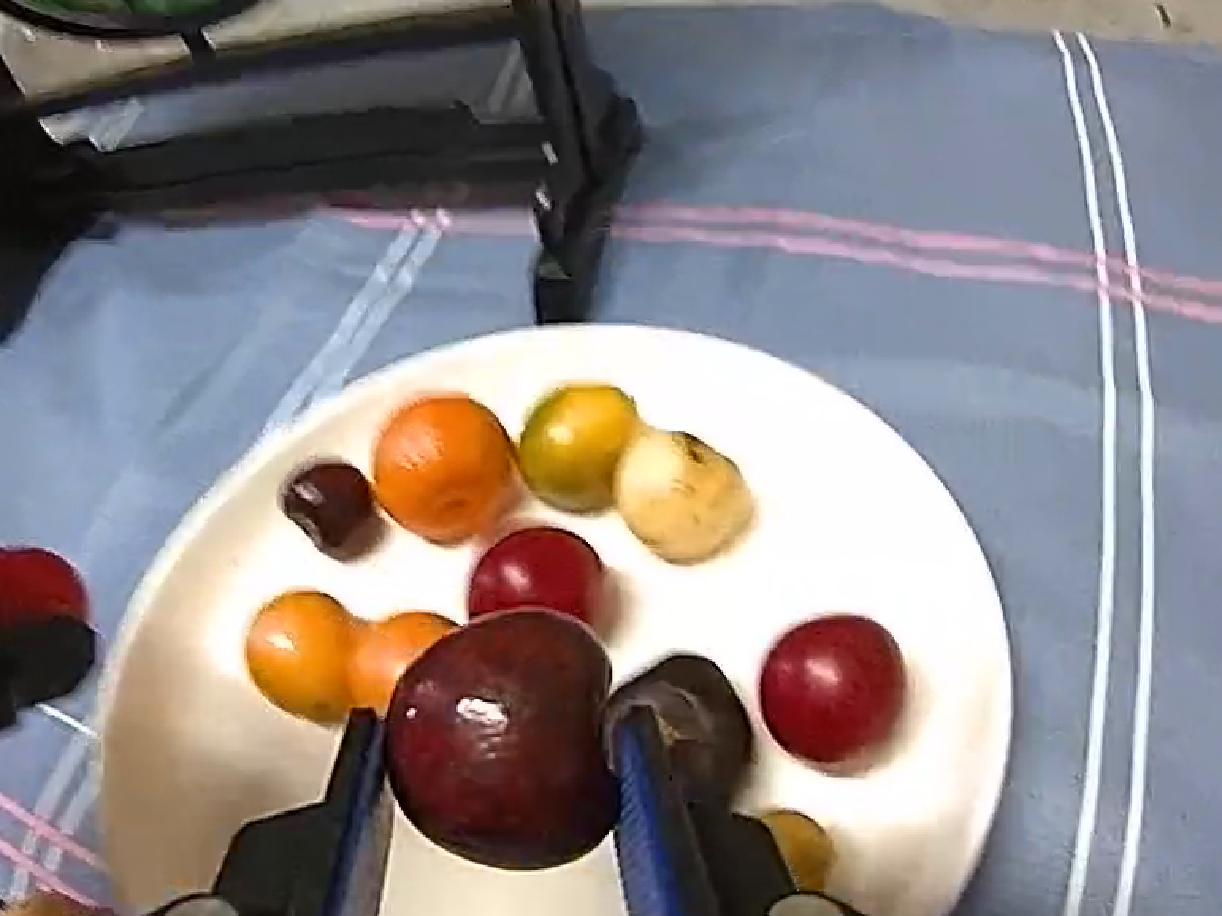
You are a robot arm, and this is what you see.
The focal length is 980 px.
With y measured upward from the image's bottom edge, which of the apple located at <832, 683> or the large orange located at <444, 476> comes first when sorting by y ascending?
the apple

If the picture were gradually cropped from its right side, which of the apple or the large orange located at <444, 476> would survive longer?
the large orange

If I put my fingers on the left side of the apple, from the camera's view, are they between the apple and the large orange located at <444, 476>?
yes

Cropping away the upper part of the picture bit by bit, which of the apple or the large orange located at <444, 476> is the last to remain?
the apple

